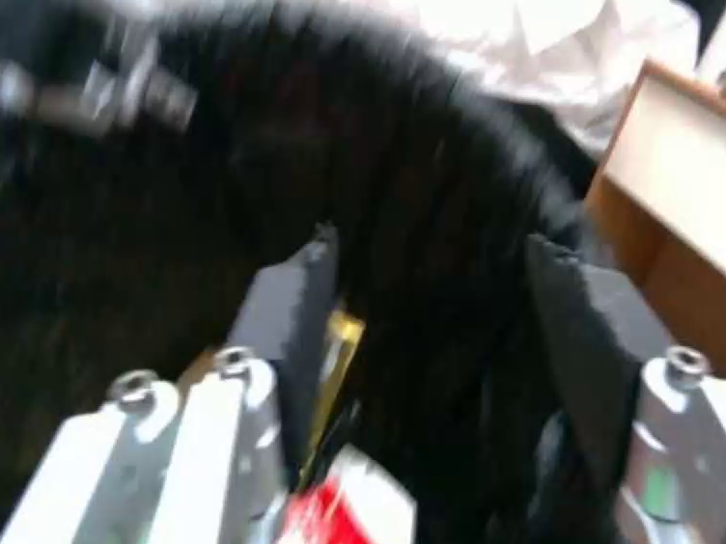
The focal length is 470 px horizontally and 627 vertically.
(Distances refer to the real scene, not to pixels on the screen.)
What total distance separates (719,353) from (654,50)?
483 millimetres

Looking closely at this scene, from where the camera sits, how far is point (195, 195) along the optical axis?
0.260m

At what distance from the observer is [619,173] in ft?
2.630

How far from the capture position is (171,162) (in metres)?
0.244

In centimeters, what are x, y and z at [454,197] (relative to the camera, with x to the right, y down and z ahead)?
(5.3, -3.2, 26.7)

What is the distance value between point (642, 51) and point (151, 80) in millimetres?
944

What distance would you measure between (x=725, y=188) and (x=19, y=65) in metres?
0.811

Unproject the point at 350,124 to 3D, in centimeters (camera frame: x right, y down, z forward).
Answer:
(-0.6, -6.1, 26.0)

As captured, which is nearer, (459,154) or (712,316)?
(459,154)

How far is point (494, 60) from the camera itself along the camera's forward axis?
2.235 feet

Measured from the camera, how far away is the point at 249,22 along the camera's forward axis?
9.00 inches

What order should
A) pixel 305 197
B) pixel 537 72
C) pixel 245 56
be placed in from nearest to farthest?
pixel 245 56 → pixel 305 197 → pixel 537 72

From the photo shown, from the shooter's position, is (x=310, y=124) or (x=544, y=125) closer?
(x=310, y=124)

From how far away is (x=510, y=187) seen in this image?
0.247 meters

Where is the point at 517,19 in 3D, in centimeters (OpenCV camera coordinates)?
(22.2, -27.0, 64.9)

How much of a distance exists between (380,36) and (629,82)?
77.3cm

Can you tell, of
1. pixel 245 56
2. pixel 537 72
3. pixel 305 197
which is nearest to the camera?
pixel 245 56

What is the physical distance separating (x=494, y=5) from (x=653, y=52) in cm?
45.8

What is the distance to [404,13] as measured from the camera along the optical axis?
2.001ft

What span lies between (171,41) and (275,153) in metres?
0.070

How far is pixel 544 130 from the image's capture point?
2.672 ft

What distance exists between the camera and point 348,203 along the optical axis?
282mm

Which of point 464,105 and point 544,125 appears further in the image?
point 544,125
